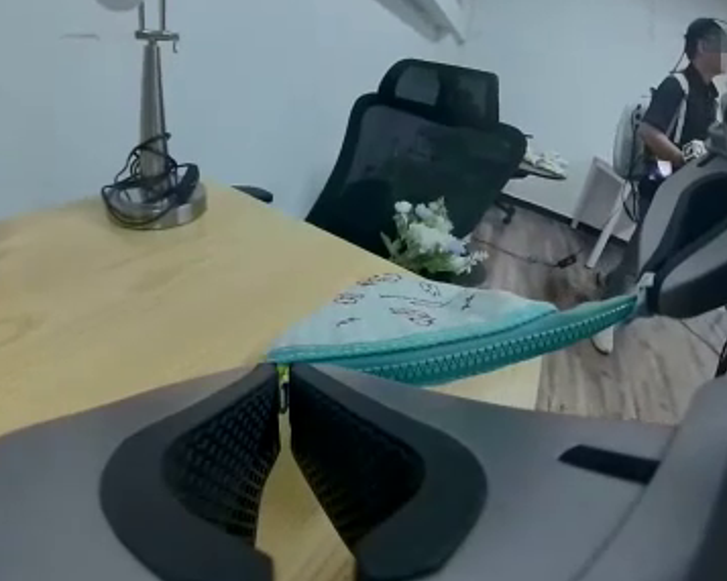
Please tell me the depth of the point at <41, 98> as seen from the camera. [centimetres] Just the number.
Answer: 27.1
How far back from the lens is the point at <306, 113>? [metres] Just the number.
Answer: 1.018
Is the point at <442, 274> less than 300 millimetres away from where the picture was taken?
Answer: no
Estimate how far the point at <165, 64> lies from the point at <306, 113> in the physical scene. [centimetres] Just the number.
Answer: 63.3
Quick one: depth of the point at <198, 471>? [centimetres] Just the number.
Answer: 6.5
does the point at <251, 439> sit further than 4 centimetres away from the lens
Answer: yes
